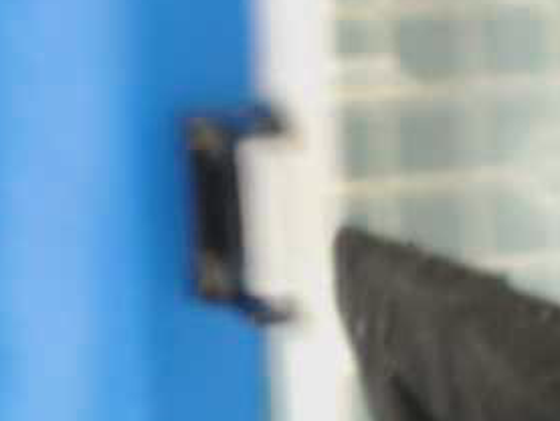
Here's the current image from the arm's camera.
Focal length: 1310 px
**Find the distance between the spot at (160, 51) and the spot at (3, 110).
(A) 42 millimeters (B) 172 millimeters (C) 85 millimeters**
A

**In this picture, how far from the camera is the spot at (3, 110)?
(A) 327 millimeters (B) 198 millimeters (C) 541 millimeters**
A

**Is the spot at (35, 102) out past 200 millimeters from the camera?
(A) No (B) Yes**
B

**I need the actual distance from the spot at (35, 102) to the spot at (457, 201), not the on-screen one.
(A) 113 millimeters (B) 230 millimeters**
A

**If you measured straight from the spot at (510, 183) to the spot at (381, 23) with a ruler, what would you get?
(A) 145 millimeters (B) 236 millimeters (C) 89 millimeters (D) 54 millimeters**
D

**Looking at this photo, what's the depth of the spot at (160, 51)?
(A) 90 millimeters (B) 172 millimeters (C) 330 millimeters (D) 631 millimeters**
C

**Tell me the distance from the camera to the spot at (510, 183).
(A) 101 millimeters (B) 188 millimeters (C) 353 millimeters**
C

